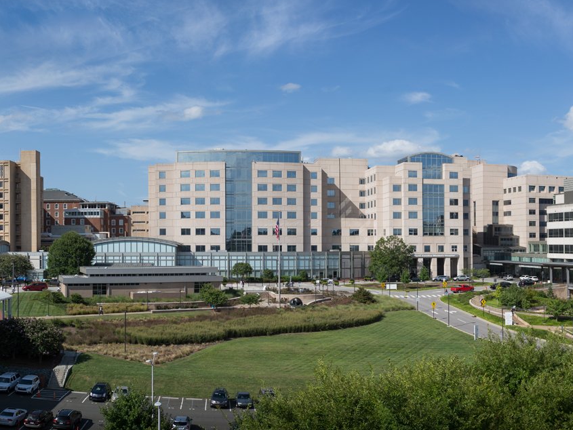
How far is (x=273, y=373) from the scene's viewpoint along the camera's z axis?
6485 cm

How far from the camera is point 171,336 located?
7996 cm

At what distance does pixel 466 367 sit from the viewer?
4233 cm

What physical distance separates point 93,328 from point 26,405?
25.8 metres

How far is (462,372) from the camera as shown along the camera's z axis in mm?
39495

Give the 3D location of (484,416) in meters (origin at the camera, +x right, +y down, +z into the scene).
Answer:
(7.95, 8.16, 31.08)

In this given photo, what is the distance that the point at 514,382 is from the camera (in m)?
42.6

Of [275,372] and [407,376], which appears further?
[275,372]

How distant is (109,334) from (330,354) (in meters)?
21.8

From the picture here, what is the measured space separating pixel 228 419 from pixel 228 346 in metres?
28.0

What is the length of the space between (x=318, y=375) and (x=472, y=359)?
28.1m

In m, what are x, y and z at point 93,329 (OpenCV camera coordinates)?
(-18.55, 11.20, 81.43)

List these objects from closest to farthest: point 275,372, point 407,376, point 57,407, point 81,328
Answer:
1. point 407,376
2. point 57,407
3. point 275,372
4. point 81,328

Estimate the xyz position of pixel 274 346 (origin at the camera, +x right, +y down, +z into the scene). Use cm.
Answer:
(-102, 1276, 7756)

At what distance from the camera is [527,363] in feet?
144

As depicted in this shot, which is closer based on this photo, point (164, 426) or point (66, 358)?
point (164, 426)

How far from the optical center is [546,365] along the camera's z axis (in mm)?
44345

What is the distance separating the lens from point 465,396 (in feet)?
110

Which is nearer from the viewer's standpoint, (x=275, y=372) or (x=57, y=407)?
(x=57, y=407)

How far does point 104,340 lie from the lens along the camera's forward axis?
256 feet

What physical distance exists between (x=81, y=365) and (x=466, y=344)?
117 ft

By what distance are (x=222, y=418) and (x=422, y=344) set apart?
106ft

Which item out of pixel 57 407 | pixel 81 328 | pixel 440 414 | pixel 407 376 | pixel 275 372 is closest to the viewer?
pixel 440 414
